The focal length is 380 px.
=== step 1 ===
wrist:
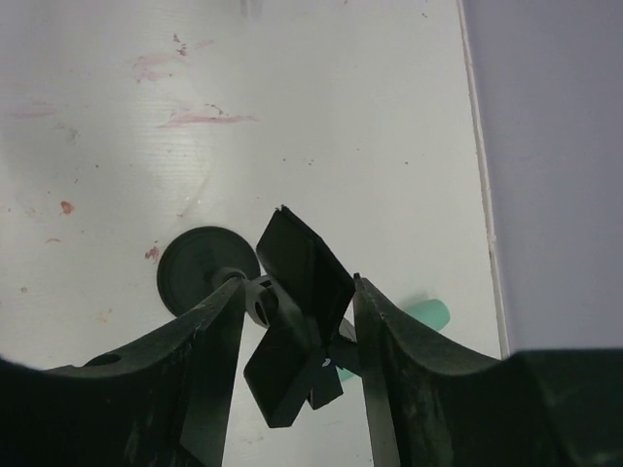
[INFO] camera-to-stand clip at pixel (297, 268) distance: 15.3 cm
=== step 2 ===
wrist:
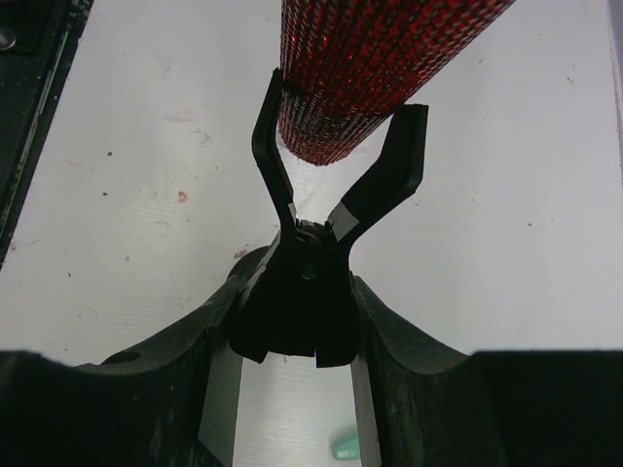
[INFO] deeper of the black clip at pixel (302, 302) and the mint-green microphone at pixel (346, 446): the mint-green microphone
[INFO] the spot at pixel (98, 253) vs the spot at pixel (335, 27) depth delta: 32.5 cm
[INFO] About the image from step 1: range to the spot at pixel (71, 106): 38.3 cm
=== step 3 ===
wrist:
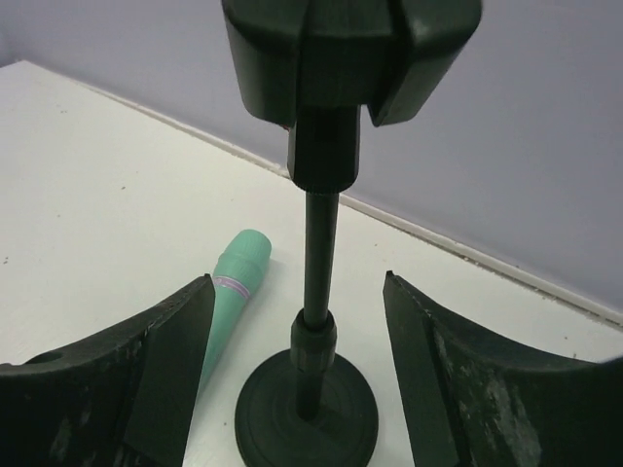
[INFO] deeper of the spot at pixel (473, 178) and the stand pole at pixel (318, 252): the spot at pixel (473, 178)
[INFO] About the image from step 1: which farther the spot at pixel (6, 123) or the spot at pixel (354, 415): the spot at pixel (354, 415)
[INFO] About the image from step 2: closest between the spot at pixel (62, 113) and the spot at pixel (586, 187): the spot at pixel (62, 113)
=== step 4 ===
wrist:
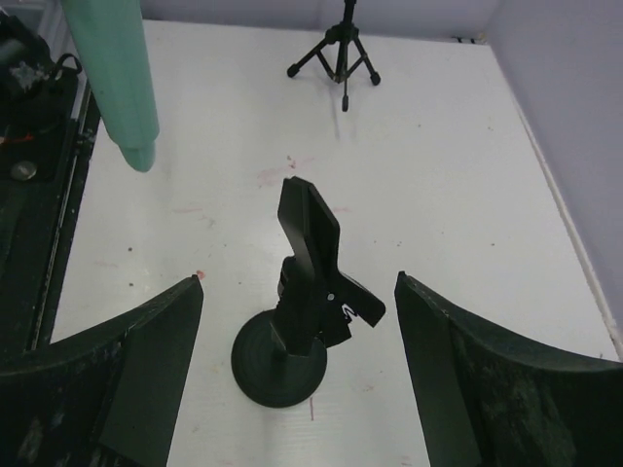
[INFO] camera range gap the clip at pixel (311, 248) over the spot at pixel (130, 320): 6.0 cm
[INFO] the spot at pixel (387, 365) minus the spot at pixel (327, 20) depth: -29.0 cm
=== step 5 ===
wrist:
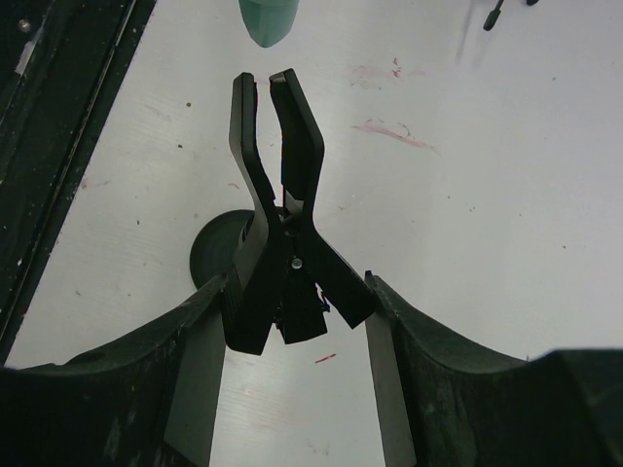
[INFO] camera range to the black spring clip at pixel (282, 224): 11.8 cm
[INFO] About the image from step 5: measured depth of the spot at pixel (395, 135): 46.1 cm
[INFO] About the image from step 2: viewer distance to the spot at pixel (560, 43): 54.0 cm
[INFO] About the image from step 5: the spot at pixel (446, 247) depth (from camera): 46.1 cm
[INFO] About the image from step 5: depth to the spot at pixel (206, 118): 41.4 cm
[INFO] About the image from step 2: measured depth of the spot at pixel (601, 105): 52.3 cm
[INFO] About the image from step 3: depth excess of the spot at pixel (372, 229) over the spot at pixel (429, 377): 34.6 cm
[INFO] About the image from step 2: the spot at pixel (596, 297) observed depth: 45.4 cm
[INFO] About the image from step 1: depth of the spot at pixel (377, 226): 50.8 cm
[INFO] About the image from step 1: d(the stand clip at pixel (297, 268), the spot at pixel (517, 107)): 52.3 cm
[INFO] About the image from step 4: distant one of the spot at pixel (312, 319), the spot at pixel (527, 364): the spot at pixel (312, 319)
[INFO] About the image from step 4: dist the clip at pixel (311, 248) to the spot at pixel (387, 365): 34.6 cm
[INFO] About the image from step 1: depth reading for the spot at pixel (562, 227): 49.7 cm
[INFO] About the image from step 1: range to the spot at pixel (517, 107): 53.8 cm
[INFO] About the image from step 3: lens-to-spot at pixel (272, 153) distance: 52.0 cm
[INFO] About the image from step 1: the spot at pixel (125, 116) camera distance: 40.1 cm
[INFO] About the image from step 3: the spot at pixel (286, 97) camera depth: 6.5 cm
